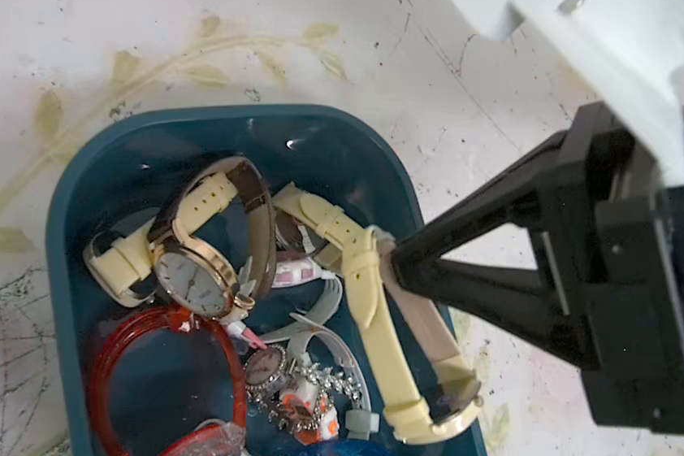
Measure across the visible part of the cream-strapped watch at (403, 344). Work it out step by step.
Actual size ≈ 12.2 cm
Edges: (328, 201), (451, 436)
Apparent size = √((451 − 328)² + (436 − 201)²) = 265 px
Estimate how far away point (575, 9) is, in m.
0.15
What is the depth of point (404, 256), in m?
0.22
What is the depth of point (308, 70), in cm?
34.4
